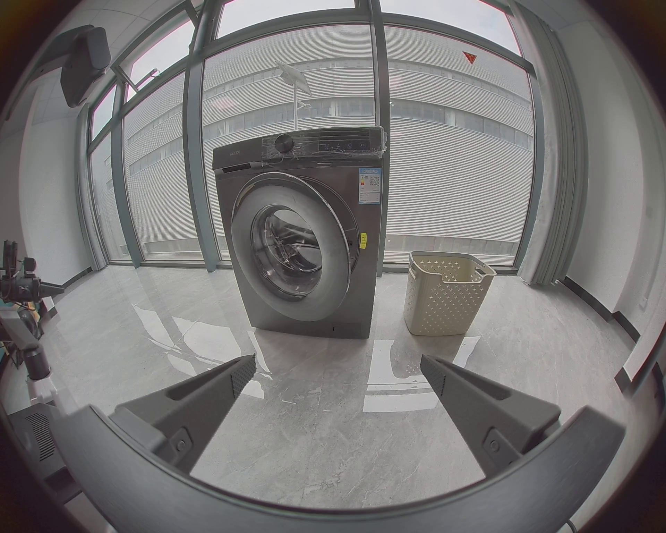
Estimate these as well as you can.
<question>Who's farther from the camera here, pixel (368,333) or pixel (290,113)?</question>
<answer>pixel (290,113)</answer>
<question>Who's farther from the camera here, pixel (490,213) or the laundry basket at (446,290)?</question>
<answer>pixel (490,213)</answer>
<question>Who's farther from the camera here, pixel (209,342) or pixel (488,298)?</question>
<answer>pixel (488,298)</answer>
